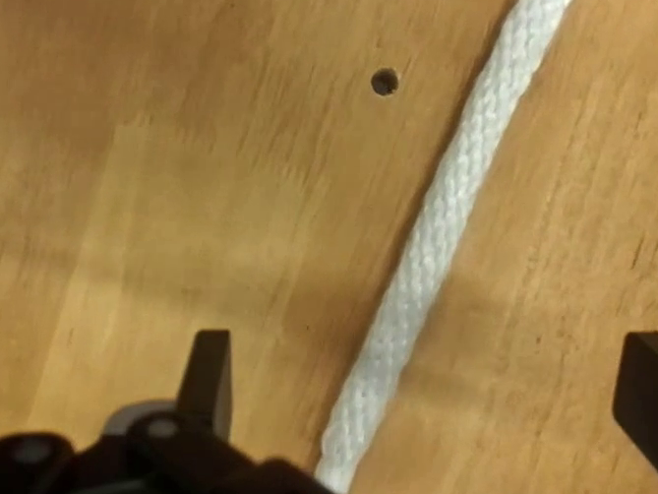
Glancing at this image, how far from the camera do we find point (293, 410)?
0.263 m

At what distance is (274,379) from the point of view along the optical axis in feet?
0.859

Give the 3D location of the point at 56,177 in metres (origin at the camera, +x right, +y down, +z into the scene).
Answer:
(-0.096, -0.024, 0.251)

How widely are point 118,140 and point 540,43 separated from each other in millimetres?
149

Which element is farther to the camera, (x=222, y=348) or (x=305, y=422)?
(x=305, y=422)

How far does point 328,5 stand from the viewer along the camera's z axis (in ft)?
0.837

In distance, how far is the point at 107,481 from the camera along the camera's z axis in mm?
107

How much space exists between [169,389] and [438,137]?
0.133 meters

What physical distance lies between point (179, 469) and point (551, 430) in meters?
0.202

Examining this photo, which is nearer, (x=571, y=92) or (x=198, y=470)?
(x=198, y=470)

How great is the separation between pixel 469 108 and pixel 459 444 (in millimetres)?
122

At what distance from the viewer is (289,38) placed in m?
0.255

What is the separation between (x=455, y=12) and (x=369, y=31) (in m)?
0.031

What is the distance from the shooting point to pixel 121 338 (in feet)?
0.842

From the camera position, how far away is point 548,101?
263 mm

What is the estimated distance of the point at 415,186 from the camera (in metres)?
0.261

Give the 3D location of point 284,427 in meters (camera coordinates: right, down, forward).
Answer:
(-0.016, 0.067, 0.263)

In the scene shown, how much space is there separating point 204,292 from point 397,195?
0.256ft

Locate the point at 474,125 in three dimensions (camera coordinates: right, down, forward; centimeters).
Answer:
(5.0, -4.1, 25.3)

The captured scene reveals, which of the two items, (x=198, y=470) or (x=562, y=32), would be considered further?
(x=562, y=32)

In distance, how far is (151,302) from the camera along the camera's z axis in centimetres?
25.7

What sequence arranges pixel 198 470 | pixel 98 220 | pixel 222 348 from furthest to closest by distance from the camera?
pixel 98 220 > pixel 222 348 > pixel 198 470

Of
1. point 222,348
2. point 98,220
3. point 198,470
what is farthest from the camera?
point 98,220
